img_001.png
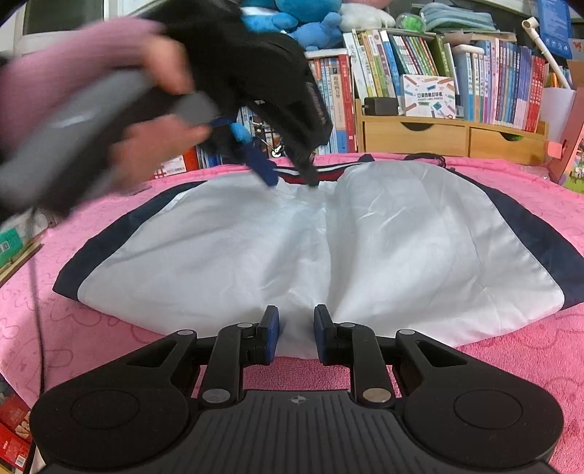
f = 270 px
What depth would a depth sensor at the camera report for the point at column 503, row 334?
The distance from the camera to the point at column 503, row 334 is 0.129 m.
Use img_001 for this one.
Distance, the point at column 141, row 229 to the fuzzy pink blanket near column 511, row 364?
The 3D distance between the point at column 141, row 229 and the fuzzy pink blanket near column 511, row 364 comes to 0.331 m.
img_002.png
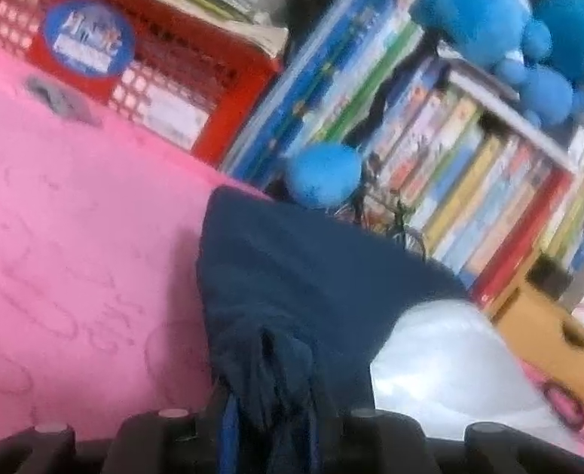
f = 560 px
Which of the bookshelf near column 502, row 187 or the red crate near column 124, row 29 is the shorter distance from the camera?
Comparing how far the bookshelf near column 502, row 187 and the red crate near column 124, row 29 are from the camera, the nearer is the red crate.
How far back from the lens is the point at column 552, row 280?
From the look of it, the point at column 552, row 280 is 0.647 m from the camera.
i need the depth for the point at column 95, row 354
In this image, the depth of the point at column 95, row 354 is roughly 0.226 m.
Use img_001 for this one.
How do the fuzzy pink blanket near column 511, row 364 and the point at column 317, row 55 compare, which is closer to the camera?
From the camera's viewpoint, the closer of the fuzzy pink blanket near column 511, row 364 and the point at column 317, row 55 is the fuzzy pink blanket near column 511, row 364.
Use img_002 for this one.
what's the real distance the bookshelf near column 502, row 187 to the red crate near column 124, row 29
A straight line from the bookshelf near column 502, row 187 to the red crate near column 124, row 29 would be 0.464 m long.
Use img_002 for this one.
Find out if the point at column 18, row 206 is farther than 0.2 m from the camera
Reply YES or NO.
YES
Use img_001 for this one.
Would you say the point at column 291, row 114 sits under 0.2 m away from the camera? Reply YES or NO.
YES
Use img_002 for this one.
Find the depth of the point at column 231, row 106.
The camera is separated from the point at column 231, row 106 by 0.547 m.
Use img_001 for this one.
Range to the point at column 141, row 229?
Relative to the camera, the point at column 141, row 229 sits at a depth of 0.247 m.
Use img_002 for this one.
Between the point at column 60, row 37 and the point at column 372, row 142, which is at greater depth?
Given the point at column 60, row 37 and the point at column 372, row 142, the farther one from the lens is the point at column 372, row 142.
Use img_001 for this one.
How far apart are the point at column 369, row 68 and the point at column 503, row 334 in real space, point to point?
The straight-line distance between the point at column 369, row 68 and the point at column 503, row 334 is 0.598 m.
